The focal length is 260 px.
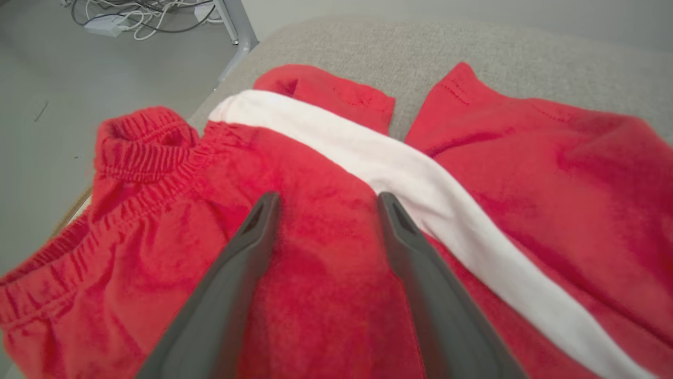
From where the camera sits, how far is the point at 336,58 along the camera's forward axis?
0.193 metres

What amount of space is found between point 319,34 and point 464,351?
24.4 centimetres

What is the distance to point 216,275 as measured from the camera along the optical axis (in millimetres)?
66

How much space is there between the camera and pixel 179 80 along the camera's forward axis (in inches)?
33.98

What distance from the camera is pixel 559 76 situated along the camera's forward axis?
0.471 ft

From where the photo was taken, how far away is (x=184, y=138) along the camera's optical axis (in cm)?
12.5

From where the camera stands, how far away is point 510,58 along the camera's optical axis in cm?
15.9

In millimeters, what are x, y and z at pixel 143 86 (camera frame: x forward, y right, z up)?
(891, -688, 349)

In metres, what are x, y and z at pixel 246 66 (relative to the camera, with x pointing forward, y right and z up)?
(0.213, -0.075, 0.099)

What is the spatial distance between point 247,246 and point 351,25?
0.729ft

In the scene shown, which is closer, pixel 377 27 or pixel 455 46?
pixel 455 46

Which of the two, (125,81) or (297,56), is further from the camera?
(125,81)

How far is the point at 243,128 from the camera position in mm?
127

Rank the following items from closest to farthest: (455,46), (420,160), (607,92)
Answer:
1. (420,160)
2. (607,92)
3. (455,46)

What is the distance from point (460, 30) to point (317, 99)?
0.435 ft

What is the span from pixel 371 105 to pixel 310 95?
0.036 metres

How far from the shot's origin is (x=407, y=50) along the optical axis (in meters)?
0.182
